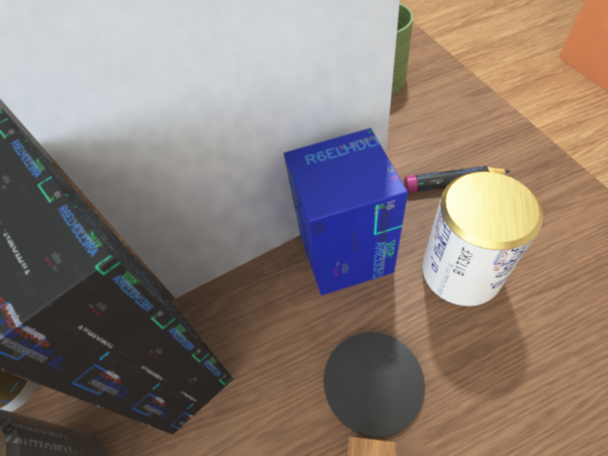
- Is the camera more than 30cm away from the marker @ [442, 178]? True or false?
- true
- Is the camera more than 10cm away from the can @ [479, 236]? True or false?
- true
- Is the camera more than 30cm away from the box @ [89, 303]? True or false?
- false
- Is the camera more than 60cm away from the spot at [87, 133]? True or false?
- false
